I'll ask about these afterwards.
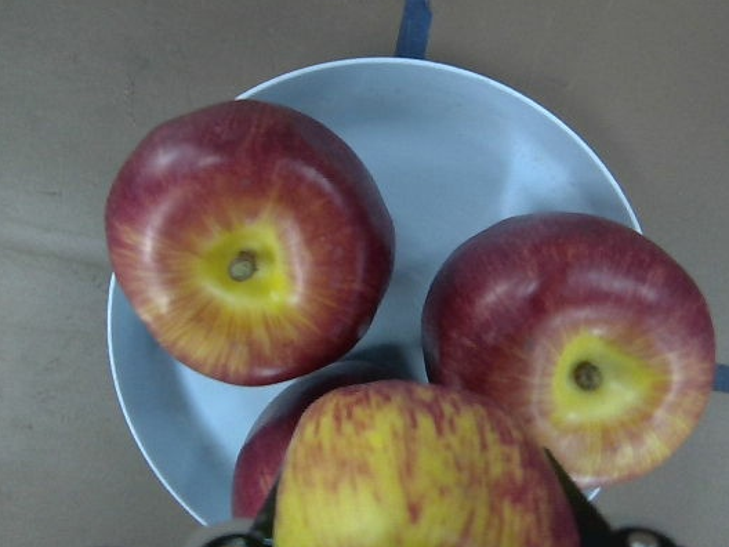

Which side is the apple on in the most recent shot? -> Left
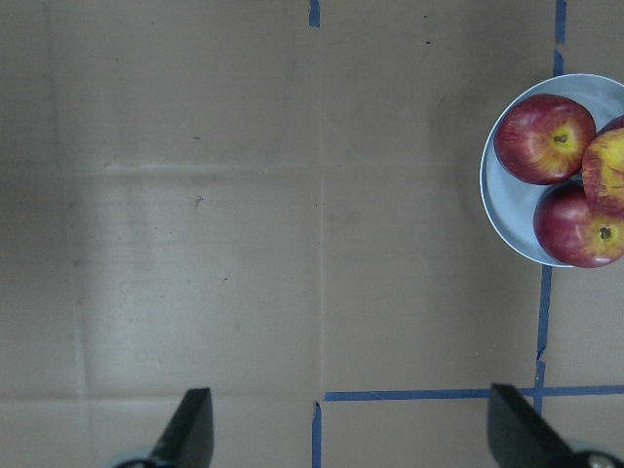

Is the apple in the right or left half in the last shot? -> Right
